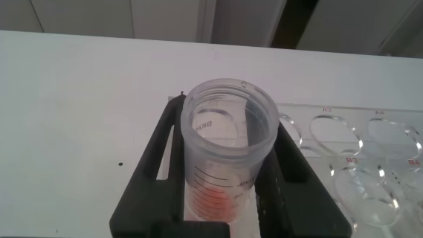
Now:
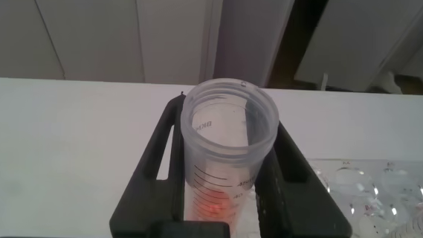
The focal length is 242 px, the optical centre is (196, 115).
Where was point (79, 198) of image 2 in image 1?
[54, 158]
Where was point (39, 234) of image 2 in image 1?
[1, 198]
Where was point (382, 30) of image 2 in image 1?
[387, 9]
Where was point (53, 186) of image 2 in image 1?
[23, 143]
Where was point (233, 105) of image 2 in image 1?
moved
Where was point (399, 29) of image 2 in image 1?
[405, 9]
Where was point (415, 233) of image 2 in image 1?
out of view
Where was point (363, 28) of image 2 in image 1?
[367, 7]
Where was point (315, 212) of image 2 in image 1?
on the gripper
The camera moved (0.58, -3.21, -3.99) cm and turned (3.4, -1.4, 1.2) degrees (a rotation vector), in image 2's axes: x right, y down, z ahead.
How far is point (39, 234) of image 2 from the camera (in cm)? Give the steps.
Same point in image 1: (1, 198)
Lens distortion: small
Corrected for the turn = (1, 198) rotated by (-3.4, 1.4, -1.2) degrees = (8, 217)
Shift in x = 8 − 39 = -31 px
Pixels from centre = 8 − 196 = -188 px
Depth = (focal length × move right − pixels from centre × move ahead) / shift = (242 × 0.58 − (-188) × (-3.99)) / (-31) = (140.36 − 750.12) / (-31) = -609.76 / (-31) = 19.7 cm
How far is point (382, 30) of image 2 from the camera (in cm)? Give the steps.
Same point in image 1: (387, 9)
Lens distortion: small
Corrected for the turn = (387, 9) rotated by (-3.4, 1.4, -1.2) degrees = (390, 20)
Shift in y = 20 − 30 = -10 px
Pixels from centre = 20 − 115 = -95 px
Depth = (focal length × move down − pixels from centre × move ahead) / shift = (242 × (-3.21) − (-95) × (-3.99)) / (-10) = (-776.82 − 379.05) / (-10) = -1155.87 / (-10) = 115.6 cm
